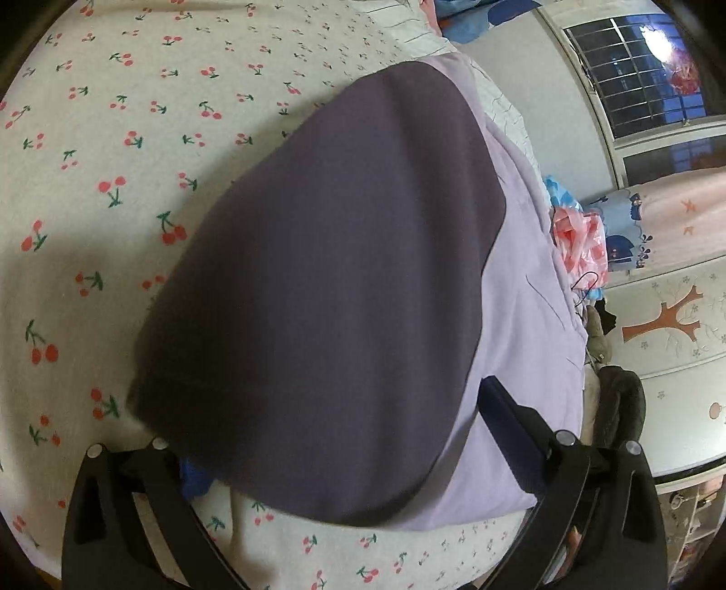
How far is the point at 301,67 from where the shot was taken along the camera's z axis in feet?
0.558

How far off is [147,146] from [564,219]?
36.82 inches

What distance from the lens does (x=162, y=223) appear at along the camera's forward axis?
9.0 cm

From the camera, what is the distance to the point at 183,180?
0.099 m

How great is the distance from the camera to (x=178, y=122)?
97mm

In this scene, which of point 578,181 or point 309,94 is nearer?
point 309,94

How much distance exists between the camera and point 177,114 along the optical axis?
96 millimetres

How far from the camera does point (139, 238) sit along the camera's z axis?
8.1 cm

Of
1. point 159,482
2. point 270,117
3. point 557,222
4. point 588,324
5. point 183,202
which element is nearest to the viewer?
point 159,482

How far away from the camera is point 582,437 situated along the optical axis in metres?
0.513

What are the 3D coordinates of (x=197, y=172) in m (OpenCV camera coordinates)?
(-0.079, -0.063, 0.105)

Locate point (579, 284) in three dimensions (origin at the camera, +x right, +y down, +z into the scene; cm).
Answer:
(74.2, -7.1, 75.7)

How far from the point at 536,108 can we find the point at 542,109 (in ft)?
0.091

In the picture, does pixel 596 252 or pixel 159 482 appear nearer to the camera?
pixel 159 482

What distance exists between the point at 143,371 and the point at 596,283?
1.190 metres

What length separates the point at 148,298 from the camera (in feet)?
0.269

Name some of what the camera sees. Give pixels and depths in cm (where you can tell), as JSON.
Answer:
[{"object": "pink plastic bag", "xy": [581, 244], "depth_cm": 68.2}, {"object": "cherry-print sheet", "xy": [114, 149]}, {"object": "barred window", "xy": [635, 76]}, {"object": "decorated wall", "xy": [672, 326]}]

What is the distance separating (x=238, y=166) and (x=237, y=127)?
0.098 ft
